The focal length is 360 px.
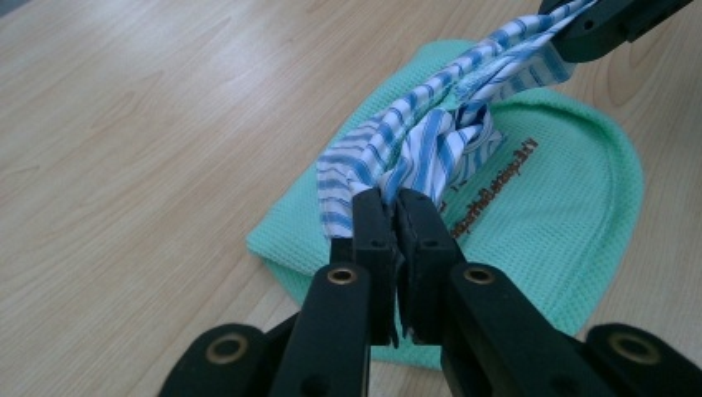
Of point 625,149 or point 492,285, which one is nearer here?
point 492,285

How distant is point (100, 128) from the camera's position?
9.22 inches

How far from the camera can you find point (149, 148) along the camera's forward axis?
0.222m

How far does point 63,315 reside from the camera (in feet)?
0.561

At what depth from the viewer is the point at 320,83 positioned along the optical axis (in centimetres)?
23.9

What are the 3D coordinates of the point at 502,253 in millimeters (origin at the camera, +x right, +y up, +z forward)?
(71, -26, 168)

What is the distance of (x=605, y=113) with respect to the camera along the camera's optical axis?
0.207 meters

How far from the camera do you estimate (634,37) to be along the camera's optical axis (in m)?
0.113

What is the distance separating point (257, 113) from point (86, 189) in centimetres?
10.9

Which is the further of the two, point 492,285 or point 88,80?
point 88,80

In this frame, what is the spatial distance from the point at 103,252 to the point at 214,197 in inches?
2.46

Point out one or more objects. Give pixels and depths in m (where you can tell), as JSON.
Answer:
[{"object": "blue-and-white striped cloth", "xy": [423, 141]}, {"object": "green waffle-weave cloth", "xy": [572, 191], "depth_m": 0.181}]

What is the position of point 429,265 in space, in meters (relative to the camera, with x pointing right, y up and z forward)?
(0.016, -0.014, 0.074)

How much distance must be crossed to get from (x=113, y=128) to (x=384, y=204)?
0.714ft

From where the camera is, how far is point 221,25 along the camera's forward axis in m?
0.282

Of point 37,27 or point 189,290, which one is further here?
point 37,27

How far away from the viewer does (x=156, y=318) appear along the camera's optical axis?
167mm

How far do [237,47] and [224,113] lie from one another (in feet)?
0.220
